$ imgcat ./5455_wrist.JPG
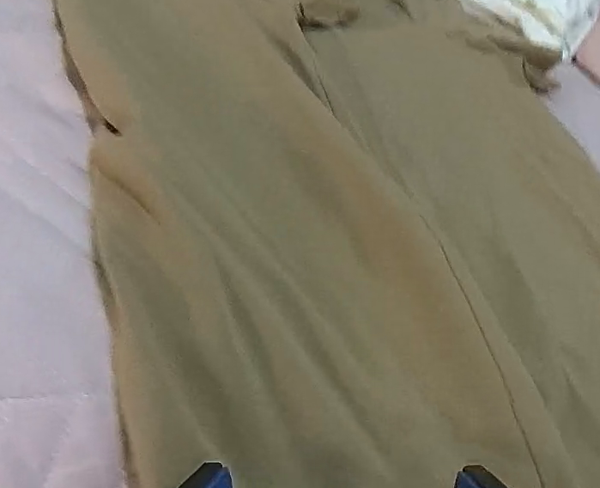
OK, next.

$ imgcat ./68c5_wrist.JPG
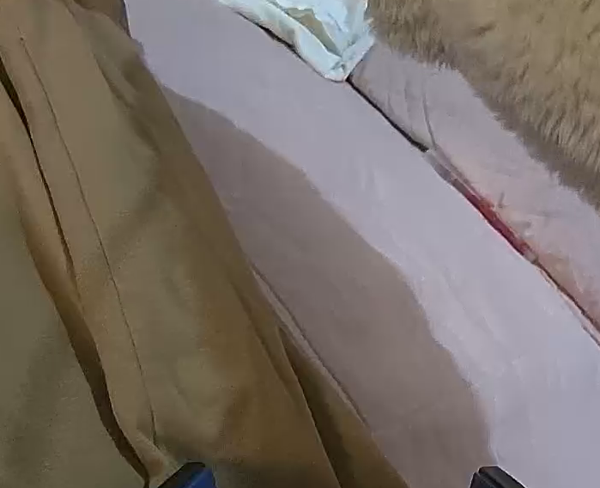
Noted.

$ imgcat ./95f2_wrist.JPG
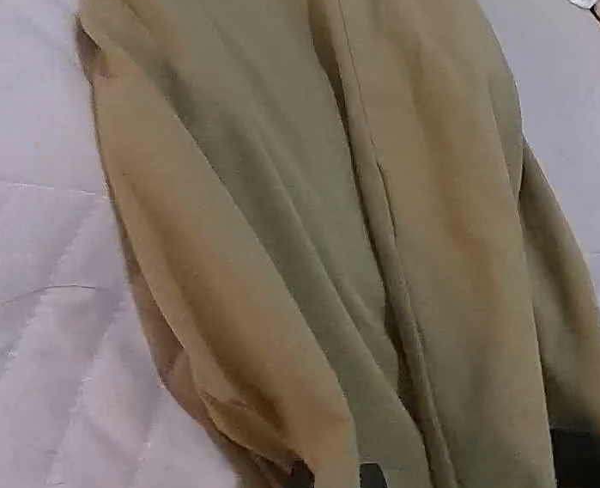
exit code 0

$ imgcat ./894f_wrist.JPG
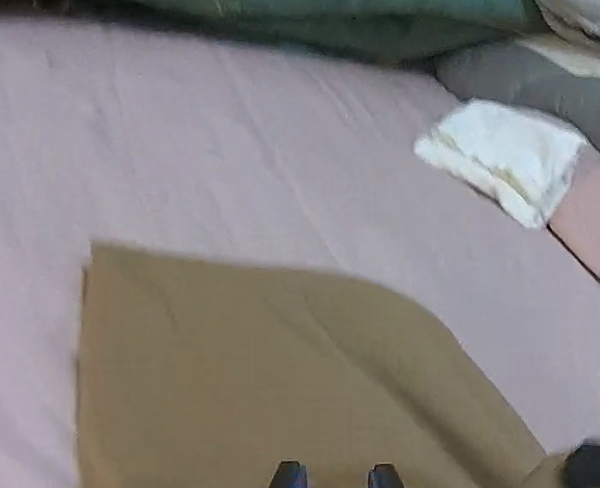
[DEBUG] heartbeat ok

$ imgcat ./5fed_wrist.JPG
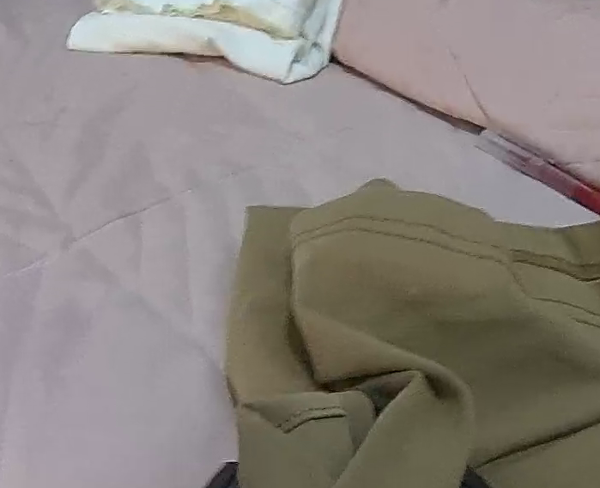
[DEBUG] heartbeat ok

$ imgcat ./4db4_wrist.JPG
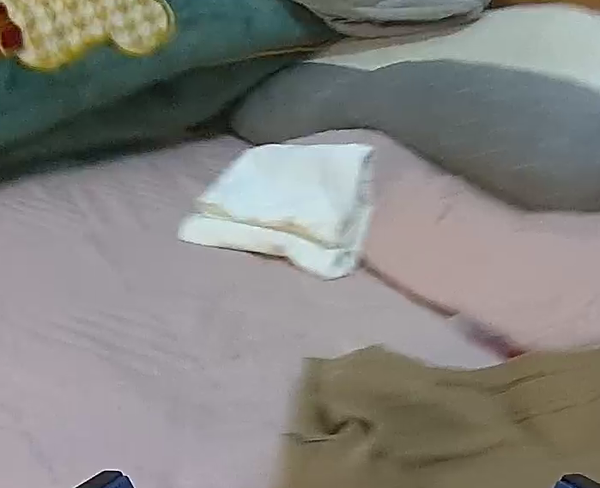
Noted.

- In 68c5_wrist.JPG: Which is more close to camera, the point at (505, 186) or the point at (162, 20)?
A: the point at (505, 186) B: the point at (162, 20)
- B
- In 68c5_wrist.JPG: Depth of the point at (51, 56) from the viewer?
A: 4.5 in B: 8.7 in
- B
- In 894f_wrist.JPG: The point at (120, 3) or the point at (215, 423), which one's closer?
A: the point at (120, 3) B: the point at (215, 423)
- B
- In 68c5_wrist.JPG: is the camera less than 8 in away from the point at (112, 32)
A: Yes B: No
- B
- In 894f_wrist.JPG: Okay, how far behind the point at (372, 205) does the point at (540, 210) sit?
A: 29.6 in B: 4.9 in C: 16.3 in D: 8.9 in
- B
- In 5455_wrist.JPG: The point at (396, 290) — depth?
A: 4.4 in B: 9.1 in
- B
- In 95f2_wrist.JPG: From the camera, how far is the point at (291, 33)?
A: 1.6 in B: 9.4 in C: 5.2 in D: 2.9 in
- B
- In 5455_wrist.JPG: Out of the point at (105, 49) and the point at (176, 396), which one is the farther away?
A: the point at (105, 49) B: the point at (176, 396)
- A
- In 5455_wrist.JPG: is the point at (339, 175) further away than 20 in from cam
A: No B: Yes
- A
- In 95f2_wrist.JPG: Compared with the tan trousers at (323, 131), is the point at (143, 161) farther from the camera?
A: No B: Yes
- A
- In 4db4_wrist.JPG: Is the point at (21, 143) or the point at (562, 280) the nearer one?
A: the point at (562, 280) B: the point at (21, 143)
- A
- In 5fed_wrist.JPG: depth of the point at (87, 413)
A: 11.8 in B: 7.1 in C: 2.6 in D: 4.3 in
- B
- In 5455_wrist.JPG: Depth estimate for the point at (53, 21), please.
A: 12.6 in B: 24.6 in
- A
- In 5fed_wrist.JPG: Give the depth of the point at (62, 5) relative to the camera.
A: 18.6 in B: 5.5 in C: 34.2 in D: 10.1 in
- A
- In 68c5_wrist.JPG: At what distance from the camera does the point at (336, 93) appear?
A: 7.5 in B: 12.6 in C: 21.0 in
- C
